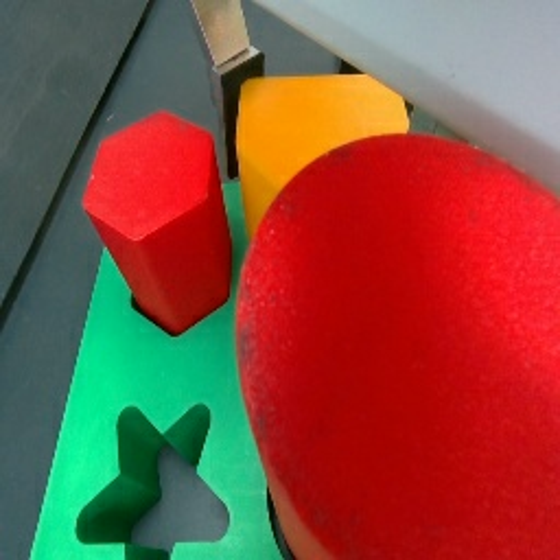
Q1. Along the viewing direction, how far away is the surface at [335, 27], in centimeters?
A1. 7.9 cm.

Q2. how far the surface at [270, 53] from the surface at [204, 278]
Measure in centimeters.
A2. 25.7 cm.

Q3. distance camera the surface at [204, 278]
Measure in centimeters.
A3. 13.6 cm.

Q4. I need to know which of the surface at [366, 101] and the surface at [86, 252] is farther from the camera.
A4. The surface at [86, 252].

